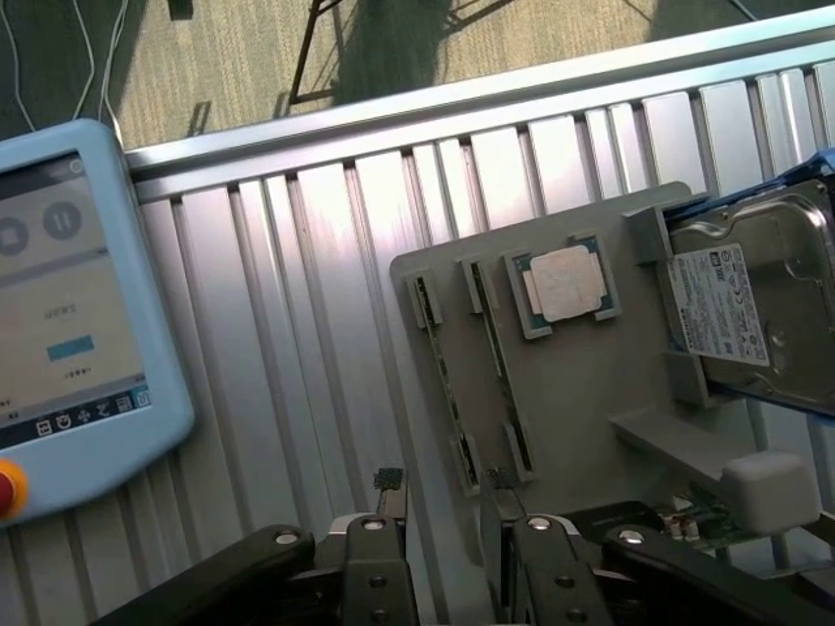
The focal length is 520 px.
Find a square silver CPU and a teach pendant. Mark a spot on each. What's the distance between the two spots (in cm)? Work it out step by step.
Square silver CPU: pixel (565, 284), depth: about 32.7 cm
Teach pendant: pixel (64, 314), depth: about 31.7 cm
Difference across the image: about 31.5 cm
Depth difference = 32.7 - 31.7 = 1.0 cm
Straight-line distance = sqrt(difference across the image^2 + depth difference^2) = sqrt(31.5^2 + 1.0^2) = 31.5 cm
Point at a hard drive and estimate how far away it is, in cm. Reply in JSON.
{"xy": [743, 305], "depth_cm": 25.3}
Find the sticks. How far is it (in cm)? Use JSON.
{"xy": [444, 377], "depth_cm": 33.0}
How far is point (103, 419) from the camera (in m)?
0.315
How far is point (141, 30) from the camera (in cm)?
117.8
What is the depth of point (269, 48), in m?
1.172
